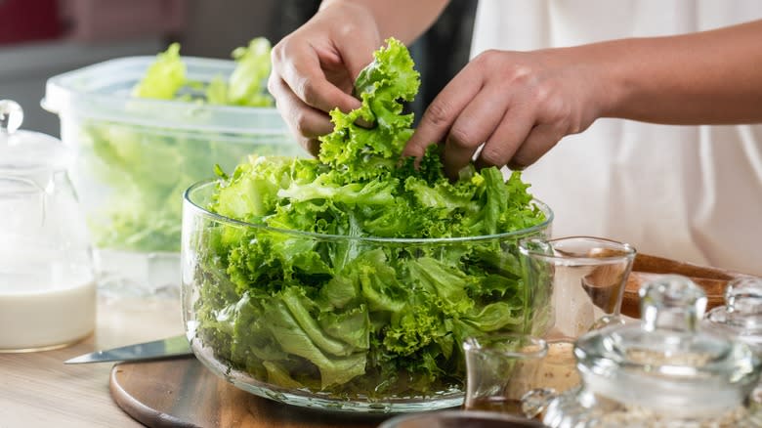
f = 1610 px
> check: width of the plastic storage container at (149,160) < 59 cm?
Yes
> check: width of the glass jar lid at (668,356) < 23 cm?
Yes
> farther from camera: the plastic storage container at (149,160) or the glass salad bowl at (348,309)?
The plastic storage container
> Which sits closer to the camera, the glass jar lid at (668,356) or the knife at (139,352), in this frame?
The glass jar lid
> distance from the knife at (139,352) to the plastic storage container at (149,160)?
About 0.317 m
